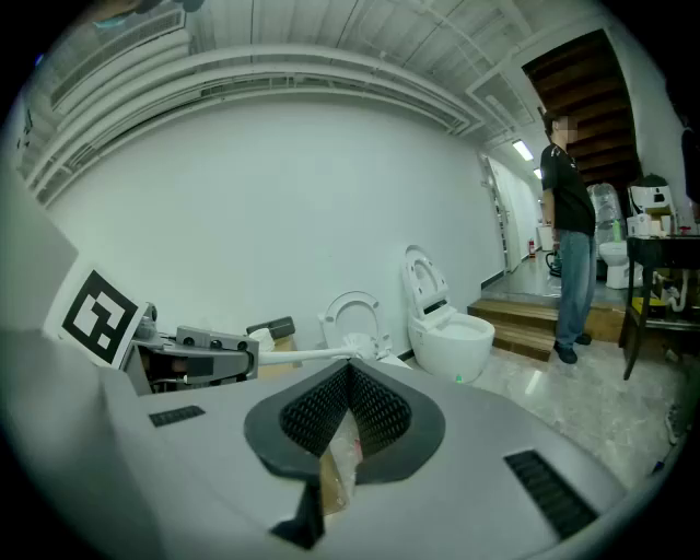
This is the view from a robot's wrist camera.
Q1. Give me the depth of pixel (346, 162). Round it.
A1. Around 1.2m.

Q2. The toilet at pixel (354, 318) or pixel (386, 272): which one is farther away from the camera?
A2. Pixel (386, 272).

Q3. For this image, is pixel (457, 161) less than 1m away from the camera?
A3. No.

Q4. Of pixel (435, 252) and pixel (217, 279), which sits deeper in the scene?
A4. Pixel (435, 252).

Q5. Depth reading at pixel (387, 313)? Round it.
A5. Around 1.3m.

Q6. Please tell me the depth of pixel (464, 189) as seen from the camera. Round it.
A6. Around 1.7m.

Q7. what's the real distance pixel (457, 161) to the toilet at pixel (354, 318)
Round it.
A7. Around 2.5m.

